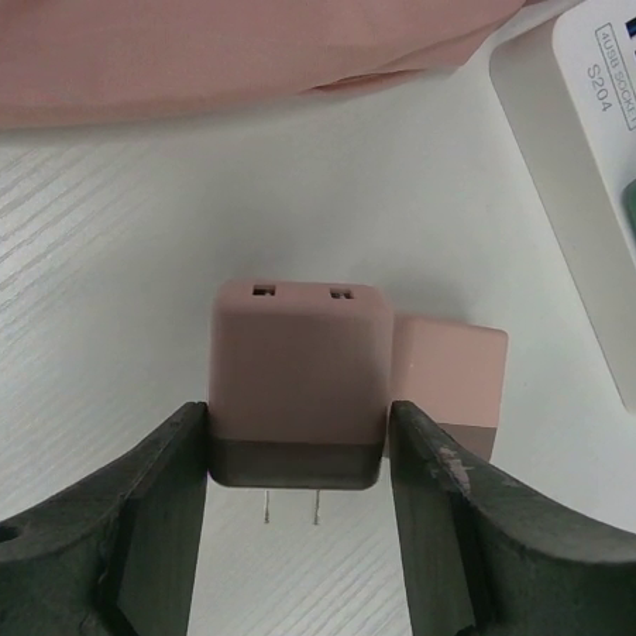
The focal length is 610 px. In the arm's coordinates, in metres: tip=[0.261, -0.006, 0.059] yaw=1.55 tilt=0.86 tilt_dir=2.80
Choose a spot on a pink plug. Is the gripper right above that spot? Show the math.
Pink plug: pixel (298, 367)
Spot straight below the gripper: (299, 416)
Gap right in the picture ≈ -0.004 m
Gap up in the picture ≈ 0.014 m
Picture right, in the arm's axes = (cos(yaw), sin(yaw)) = (cos(1.55), sin(1.55)) = (0.021, 1.000)
Picture up, in the arm's axes = (-sin(yaw), cos(yaw)) = (-1.000, 0.021)
Move = gap right × picture right + gap up × picture up = -0.004 × (0.021, 1.000) + 0.014 × (-1.000, 0.021) = (-0.014, -0.004) m
Goal = tip + move = (0.261, -0.006) + (-0.014, -0.004) = (0.247, -0.010) m
Distance to move = √((-0.014)² + (-0.004)²) = 0.015 m
Lined up (within 0.02 m)? 0.015 < 0.02, so yes
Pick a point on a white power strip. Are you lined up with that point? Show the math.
White power strip: pixel (580, 212)
Spot straight below the gripper: (299, 416)
Gap right in the picture ≈ 0.115 m
Gap up in the picture ≈ 0.056 m
Picture right, in the arm's axes = (cos(yaw), sin(yaw)) = (cos(1.55), sin(1.55)) = (0.021, 1.000)
Picture up, in the arm's axes = (-sin(yaw), cos(yaw)) = (-1.000, 0.021)
Move = gap right × picture right + gap up × picture up = 0.115 × (0.021, 1.000) + 0.056 × (-1.000, 0.021) = (-0.054, 0.116) m
Goal = tip + move = (0.261, -0.006) + (-0.054, 0.116) = (0.207, 0.110) m
Distance to move = √((-0.054)² + 0.116²) = 0.128 m
Lined up (within 0.02 m)? 0.128 ≥ 0.02, so no
